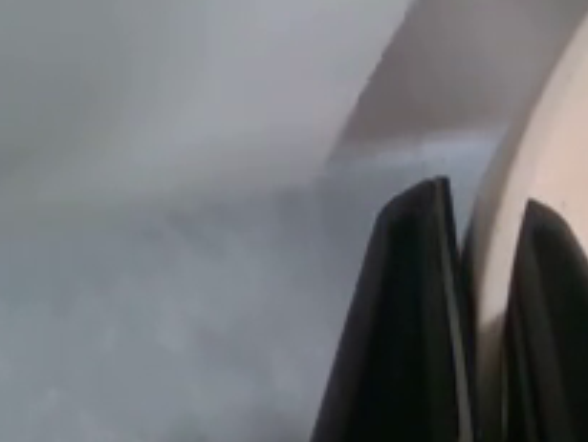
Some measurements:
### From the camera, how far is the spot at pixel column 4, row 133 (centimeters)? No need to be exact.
45

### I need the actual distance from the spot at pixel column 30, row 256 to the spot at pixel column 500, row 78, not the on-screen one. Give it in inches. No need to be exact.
15

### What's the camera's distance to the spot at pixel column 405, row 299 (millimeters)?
97

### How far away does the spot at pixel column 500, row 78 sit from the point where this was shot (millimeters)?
676

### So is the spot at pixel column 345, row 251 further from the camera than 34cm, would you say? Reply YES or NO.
YES.

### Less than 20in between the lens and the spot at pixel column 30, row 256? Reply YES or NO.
NO.

